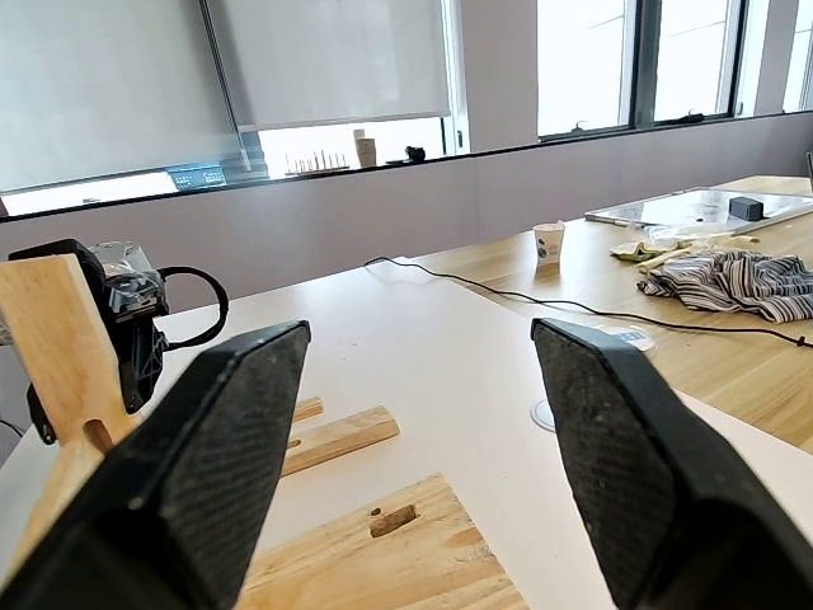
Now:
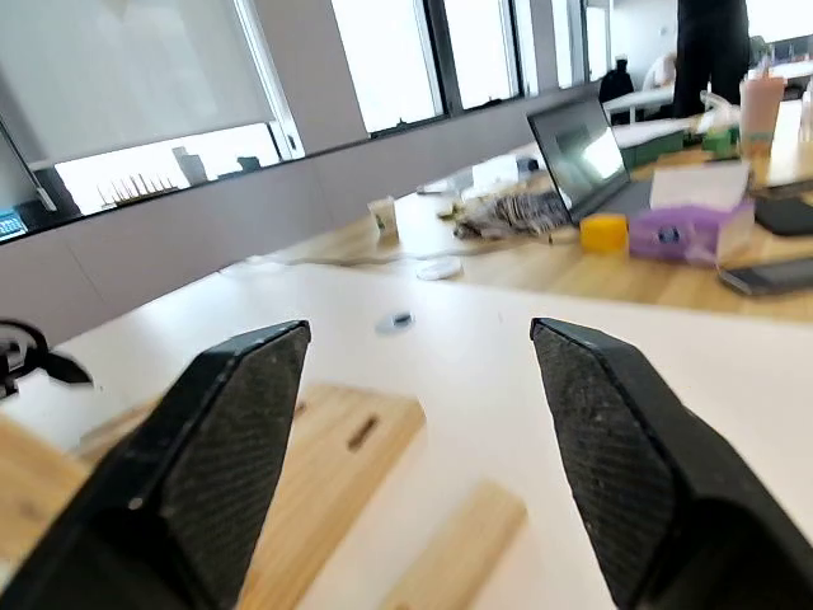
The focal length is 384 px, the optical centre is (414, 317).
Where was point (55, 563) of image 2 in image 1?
on the gripper
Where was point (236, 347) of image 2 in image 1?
on the gripper
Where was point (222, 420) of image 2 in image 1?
on the gripper
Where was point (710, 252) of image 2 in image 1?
out of view
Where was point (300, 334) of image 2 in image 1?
on the gripper
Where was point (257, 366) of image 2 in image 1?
on the gripper
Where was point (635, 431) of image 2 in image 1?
on the gripper
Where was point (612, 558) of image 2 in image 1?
on the gripper
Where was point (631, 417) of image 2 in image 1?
on the gripper
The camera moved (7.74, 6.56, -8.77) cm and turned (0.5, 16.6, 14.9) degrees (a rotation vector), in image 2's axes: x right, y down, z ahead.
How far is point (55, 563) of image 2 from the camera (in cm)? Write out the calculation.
Same point in image 1: it moves with the camera, so can't triangulate
Estimated depth ≈ 4.3 cm
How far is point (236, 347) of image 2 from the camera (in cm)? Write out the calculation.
Same point in image 1: it moves with the camera, so can't triangulate
Estimated depth ≈ 7.4 cm
